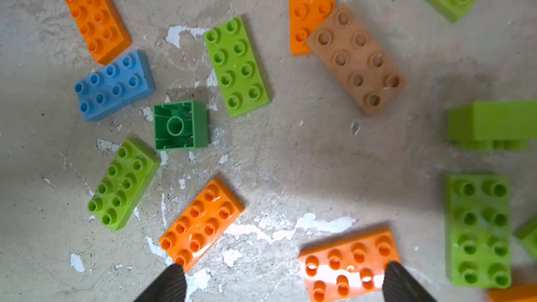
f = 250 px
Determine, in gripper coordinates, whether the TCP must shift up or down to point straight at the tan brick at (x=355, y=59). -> up
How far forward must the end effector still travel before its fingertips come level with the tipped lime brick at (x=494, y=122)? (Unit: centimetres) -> 5.9 cm
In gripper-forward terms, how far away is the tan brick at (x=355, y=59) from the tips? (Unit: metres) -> 0.100 m
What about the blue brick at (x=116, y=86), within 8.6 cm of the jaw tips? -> no
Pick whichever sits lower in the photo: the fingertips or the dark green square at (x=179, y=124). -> the fingertips
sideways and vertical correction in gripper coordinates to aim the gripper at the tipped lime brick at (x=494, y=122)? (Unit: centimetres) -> right by 11.1 cm; up by 3.4 cm
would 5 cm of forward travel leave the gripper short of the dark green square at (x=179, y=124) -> yes
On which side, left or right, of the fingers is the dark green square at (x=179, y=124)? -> left
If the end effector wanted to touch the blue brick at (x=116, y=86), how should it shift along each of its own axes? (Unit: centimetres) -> left by 13.1 cm; up by 3.2 cm; forward by 12.8 cm
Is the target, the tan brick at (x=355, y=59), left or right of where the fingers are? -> right
